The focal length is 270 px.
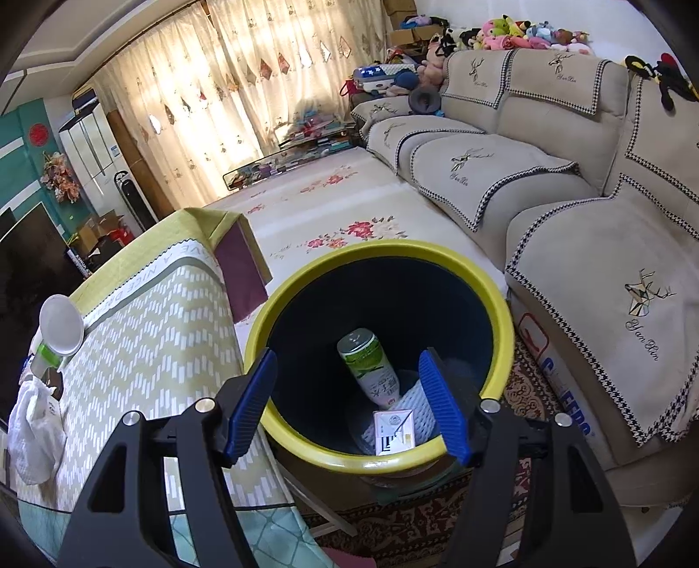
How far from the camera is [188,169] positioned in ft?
7.382

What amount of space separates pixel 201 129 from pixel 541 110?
2.784 m

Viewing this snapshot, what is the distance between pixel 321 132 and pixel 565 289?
92.79 inches

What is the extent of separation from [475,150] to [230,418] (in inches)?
44.24

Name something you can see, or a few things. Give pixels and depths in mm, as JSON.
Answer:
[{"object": "can", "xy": [371, 367], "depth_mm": 324}, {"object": "yellow bin", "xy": [503, 305], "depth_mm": 195}, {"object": "small carton", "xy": [394, 431], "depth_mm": 242}]

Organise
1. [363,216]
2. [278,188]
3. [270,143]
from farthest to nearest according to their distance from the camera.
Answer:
[270,143]
[278,188]
[363,216]

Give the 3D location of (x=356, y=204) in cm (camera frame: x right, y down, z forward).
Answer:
(4.6, -42.9, 138.2)

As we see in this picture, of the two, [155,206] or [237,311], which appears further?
[155,206]

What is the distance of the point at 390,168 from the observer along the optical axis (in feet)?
5.399

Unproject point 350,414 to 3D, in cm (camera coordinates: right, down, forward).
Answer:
(0.4, 19.1, 36.7)

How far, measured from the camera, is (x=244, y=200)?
1972 mm

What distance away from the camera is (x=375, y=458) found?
145 millimetres

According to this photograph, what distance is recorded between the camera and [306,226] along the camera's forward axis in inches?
53.03

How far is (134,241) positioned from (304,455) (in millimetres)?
483

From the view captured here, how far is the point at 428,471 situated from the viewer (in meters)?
0.370

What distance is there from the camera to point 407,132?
49.77 inches

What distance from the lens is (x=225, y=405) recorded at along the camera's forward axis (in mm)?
75

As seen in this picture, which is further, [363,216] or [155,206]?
[155,206]
